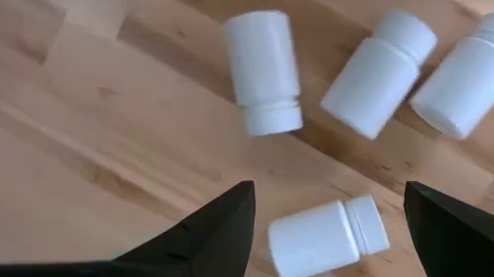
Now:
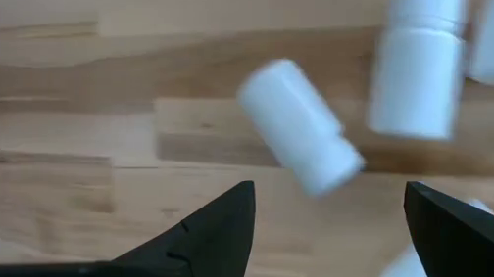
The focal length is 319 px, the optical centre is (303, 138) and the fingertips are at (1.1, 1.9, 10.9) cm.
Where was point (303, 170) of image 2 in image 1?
[253, 113]
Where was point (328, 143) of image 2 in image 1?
[284, 100]
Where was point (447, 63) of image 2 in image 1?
[403, 85]
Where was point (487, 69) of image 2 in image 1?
[424, 103]
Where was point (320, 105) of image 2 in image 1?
[291, 65]
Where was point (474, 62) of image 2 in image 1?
[418, 93]
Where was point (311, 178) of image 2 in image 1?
[256, 122]
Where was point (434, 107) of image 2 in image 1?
[378, 114]
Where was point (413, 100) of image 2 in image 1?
[364, 99]
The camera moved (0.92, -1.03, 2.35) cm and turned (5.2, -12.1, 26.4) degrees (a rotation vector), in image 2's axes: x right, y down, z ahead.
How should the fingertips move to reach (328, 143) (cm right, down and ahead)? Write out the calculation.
In image 1: (284, 100)
Lens distortion: small
Without the rotation = (284, 100) rotated by (-5.2, 12.1, -26.4) degrees = (341, 125)
Parallax in y = 125 - 143 = -18 px
Pixels from centre = 125 - 138 = -13 px
Depth = (focal length * move down - pixels from centre * move ahead) / parallax = (319 * (-1.03) - (-13) * 2.35) / (-18) = (-328.57 - (-30.55)) / (-18) = -298.02 / (-18) = 16.6 cm
Right of the camera = (x - centre x) * depth / focal length = (328 - 303) * 16.6 / 319 = 1.3 cm
Down from the camera = (y - centre y) * depth / focal length = (143 - 138) * 16.6 / 319 = 0.3 cm
From the fingertips = (right, down, depth) - fingertips = (1.3, 0.3, 16.6) - (1.1, 1.9, 10.9) = (0.2, -1.6, 5.7) cm
Between the fingers? no
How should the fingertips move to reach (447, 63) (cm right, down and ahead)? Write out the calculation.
In image 1: (403, 85)
Lens distortion: small, but the point shifts too little to triangulate reliably
Depth by eye: about 14.8 cm
Right of the camera = (x - centre x) * depth / focal length = (447 - 303) * 14.8 / 319 = 6.7 cm
Down from the camera = (y - centre y) * depth / focal length = (63 - 138) * 14.8 / 319 = -3.5 cm
From the fingertips = (right, down, depth) - fingertips = (6.7, -3.5, 14.8) - (1.1, 1.9, 10.9) = (5.6, -5.4, 3.9) cm
Between the fingers? no
